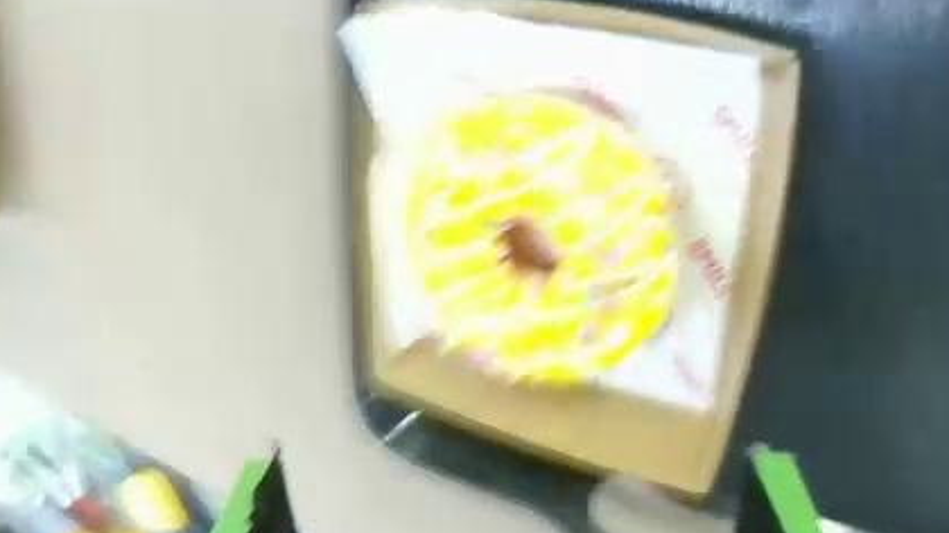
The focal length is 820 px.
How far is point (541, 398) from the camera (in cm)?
28.3
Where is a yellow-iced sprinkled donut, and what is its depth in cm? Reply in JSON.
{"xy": [538, 208], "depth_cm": 24.7}
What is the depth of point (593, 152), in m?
0.236
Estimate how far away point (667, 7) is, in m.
0.241
